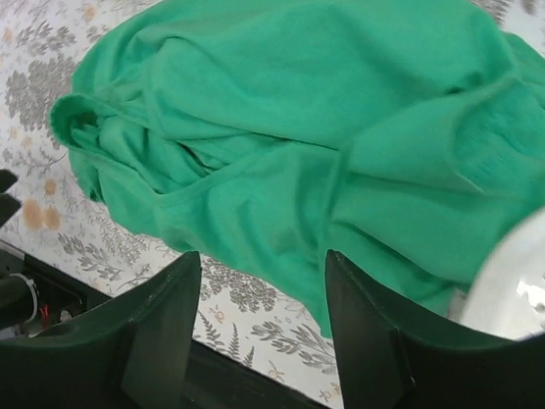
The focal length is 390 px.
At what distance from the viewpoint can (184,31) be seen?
276 millimetres

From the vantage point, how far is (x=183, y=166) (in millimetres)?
305

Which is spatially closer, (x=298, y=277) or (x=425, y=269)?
(x=425, y=269)

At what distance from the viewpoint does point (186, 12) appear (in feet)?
1.037

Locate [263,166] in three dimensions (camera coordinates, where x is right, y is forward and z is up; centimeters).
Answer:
(-0.7, 27.0, 2.7)

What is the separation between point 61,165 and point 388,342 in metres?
0.467

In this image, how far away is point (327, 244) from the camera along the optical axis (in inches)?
9.13

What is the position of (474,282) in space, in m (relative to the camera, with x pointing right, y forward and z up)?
(0.101, 0.191, -0.039)

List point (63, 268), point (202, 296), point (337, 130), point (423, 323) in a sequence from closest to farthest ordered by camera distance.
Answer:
point (423, 323) < point (337, 130) < point (202, 296) < point (63, 268)

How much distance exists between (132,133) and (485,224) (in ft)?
0.818

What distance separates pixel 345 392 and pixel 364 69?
19.9cm

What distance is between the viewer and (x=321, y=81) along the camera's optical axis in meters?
0.253

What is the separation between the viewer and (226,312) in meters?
0.365

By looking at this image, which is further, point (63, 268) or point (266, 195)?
point (63, 268)

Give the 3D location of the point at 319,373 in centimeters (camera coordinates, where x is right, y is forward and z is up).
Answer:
(4.0, 32.9, -14.5)

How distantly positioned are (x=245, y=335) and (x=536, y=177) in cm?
26.9

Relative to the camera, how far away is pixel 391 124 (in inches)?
8.36

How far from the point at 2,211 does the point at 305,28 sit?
22.6cm

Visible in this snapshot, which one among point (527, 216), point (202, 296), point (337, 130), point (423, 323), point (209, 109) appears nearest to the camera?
point (423, 323)

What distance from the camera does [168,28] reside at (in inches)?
11.61

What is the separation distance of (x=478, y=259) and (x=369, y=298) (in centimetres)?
12.4

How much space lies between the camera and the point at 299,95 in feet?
0.843
